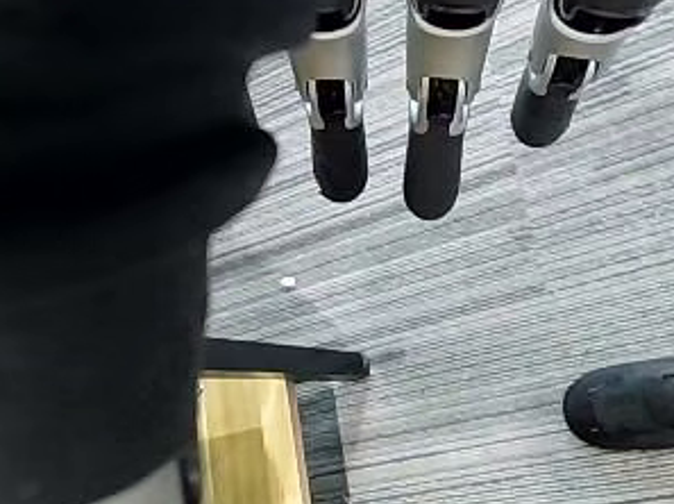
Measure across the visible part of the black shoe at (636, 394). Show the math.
Actual size ≈ 6.1 cm
Opposite edges: (636, 364), (636, 448)
Size in the image = 448 − 364 = 84 px
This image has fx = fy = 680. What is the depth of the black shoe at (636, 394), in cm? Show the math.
Depth = focal length × actual size / size in the image = 680 × 6.1 / 84 = 49.4 cm
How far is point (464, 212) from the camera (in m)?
0.616
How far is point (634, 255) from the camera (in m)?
0.544
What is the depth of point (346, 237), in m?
0.669
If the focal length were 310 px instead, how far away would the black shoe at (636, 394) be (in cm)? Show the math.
Depth = focal length × actual size / size in the image = 310 × 6.1 / 84 = 22.5 cm
